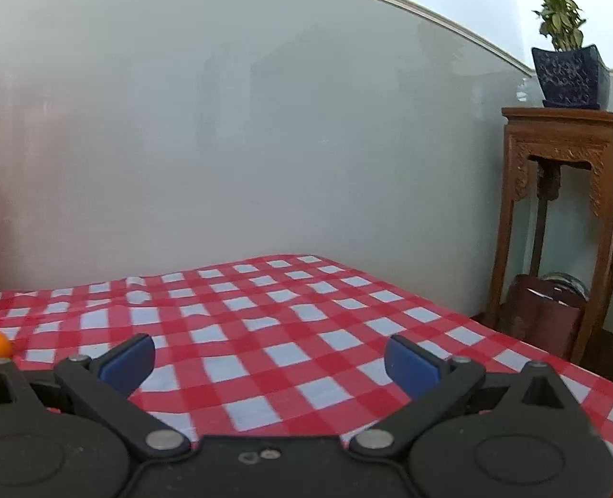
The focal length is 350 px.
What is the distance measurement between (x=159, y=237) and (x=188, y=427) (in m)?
0.375

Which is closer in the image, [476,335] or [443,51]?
[476,335]

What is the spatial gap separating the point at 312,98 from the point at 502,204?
0.545 meters

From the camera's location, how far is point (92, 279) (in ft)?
1.560

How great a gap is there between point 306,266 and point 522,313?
1.910 ft

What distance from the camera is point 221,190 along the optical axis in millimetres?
557

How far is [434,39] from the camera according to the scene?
736 mm

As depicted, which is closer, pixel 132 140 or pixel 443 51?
pixel 132 140

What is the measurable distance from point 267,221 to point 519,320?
65.7 cm

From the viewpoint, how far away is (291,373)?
279 millimetres

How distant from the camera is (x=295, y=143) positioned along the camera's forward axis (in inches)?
23.89

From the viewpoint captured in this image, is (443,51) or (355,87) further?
(443,51)

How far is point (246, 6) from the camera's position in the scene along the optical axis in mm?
510

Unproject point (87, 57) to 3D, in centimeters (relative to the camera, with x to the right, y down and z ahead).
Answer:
(-32.1, -29.3, 40.5)

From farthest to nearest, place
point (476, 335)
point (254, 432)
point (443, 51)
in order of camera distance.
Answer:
1. point (443, 51)
2. point (476, 335)
3. point (254, 432)

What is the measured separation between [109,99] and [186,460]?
540 mm

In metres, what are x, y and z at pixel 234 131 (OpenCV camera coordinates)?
(-0.113, -0.191, 0.549)

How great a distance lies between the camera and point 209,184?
1.790 feet

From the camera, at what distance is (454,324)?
1.184 ft

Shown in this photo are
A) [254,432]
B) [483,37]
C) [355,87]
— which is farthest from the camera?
[483,37]

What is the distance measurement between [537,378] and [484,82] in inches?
41.11

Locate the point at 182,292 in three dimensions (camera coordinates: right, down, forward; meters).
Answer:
(-0.161, 0.057, 0.444)

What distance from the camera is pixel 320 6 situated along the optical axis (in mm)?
577
